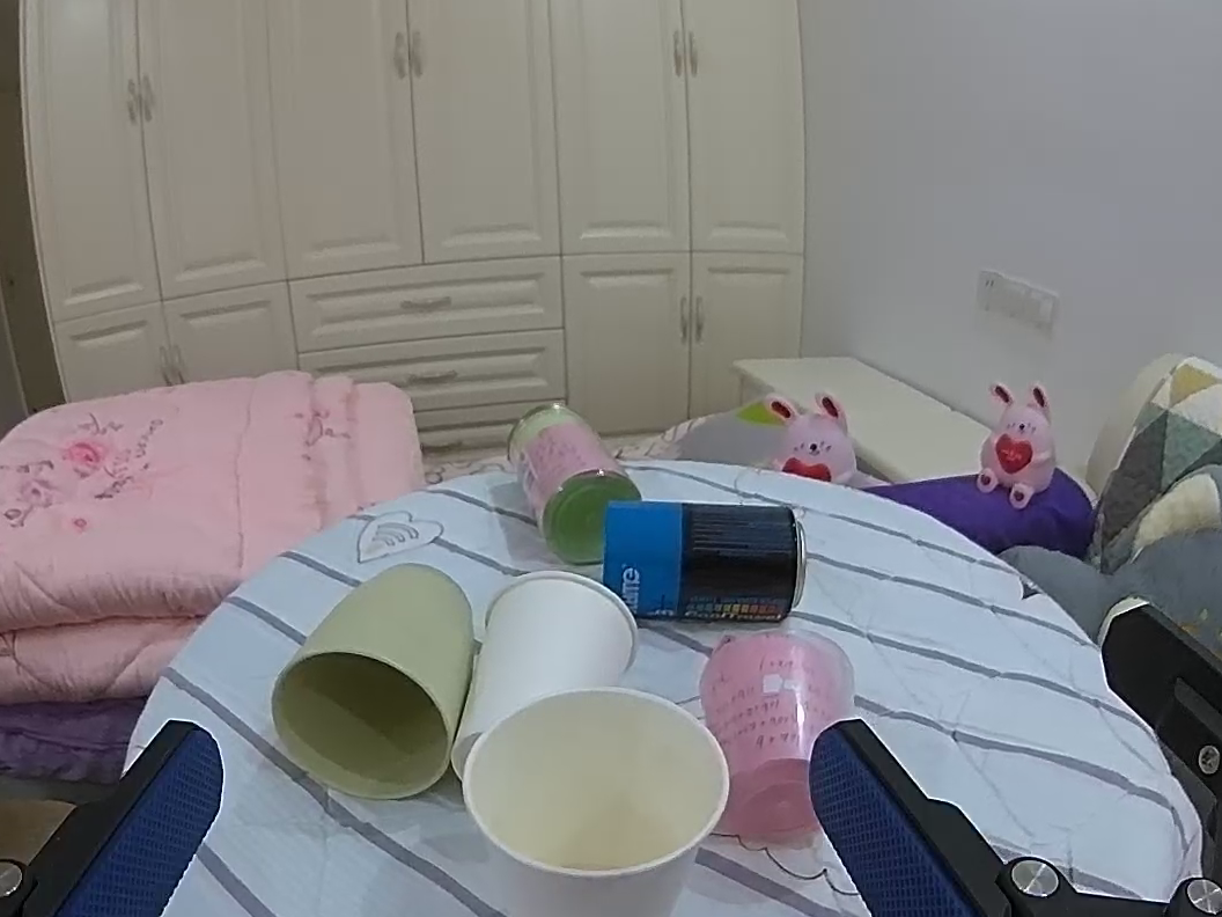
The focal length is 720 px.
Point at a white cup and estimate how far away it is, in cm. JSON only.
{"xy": [591, 831], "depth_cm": 23.7}
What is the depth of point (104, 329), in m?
1.84
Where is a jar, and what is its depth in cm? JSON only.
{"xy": [568, 485], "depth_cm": 42.7}
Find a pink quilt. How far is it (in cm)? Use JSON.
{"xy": [120, 545], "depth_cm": 82.5}
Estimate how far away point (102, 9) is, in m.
1.41
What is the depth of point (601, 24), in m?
1.65
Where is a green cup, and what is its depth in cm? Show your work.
Pixel: (370, 682)
Edges: (343, 794), (403, 565)
Size in pixels = √((403 - 343)² + (794 - 565)²) = 237 px
Physical size ≈ 10.9 cm
Distance = focal length × physical size / size in pixels = 720 × 10.9 / 237 = 33.1 cm
